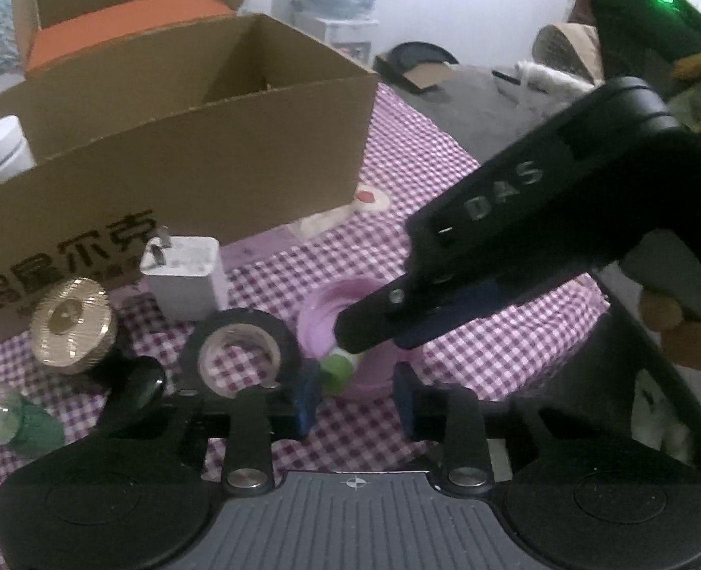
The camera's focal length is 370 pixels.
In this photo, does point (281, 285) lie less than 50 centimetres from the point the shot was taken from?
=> yes
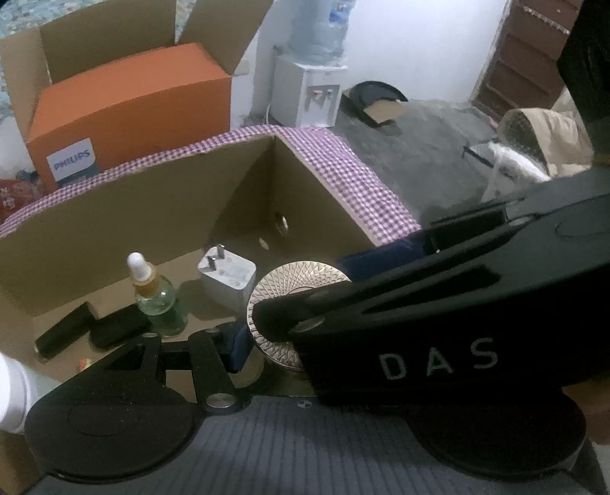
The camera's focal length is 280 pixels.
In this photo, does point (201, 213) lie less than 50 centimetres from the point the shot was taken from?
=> yes
